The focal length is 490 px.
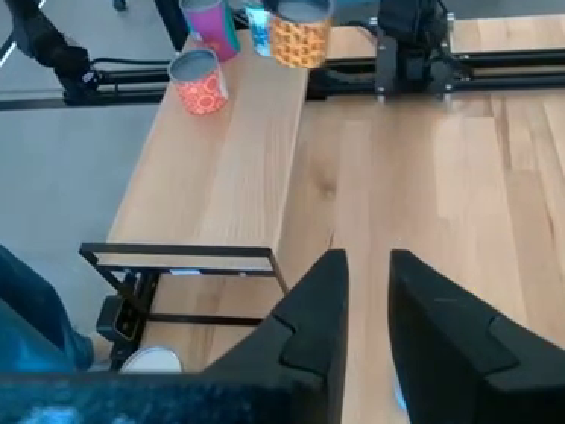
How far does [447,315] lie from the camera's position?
7.3 cm

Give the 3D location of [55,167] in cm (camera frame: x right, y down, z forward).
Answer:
(-97.6, -19.3, 217.7)

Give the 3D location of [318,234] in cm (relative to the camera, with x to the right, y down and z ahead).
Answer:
(5.1, 3.1, 68.9)

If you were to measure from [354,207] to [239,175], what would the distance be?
0.201m

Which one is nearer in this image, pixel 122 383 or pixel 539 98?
pixel 122 383

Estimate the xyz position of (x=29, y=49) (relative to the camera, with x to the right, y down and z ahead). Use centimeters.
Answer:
(-41.8, -27.0, 82.8)

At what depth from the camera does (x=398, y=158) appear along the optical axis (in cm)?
73.7

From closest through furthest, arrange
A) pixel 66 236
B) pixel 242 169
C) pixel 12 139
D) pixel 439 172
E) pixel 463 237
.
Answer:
1. pixel 242 169
2. pixel 463 237
3. pixel 439 172
4. pixel 66 236
5. pixel 12 139

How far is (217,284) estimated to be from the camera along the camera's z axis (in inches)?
26.53

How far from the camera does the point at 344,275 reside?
0.294ft

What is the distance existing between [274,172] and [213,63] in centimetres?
17.2

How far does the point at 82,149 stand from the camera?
2.206m

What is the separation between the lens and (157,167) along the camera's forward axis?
610mm

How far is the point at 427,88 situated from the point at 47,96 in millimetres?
2289

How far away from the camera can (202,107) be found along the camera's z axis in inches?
25.16

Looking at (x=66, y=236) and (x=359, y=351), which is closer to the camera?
(x=359, y=351)

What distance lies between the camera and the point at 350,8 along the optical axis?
2.181 metres

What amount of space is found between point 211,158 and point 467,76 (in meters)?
0.459

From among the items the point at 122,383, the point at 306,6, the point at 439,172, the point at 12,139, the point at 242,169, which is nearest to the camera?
the point at 122,383

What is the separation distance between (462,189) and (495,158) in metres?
0.075

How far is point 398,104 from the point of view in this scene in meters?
0.802

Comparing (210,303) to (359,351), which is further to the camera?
(210,303)

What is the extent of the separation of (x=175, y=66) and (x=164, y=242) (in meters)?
0.234
